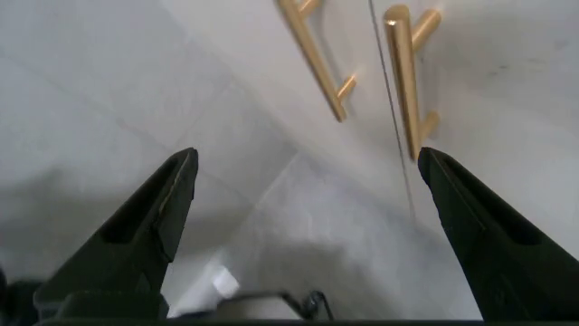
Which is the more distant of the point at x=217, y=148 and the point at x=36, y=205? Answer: point at x=217, y=148
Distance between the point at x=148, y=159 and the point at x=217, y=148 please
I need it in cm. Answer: 15.8
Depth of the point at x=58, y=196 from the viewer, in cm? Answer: 54.4
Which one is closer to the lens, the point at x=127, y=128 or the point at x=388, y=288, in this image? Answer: point at x=127, y=128
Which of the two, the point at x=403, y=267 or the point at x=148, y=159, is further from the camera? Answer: point at x=403, y=267
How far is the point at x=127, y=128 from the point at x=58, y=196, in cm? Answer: 17.8
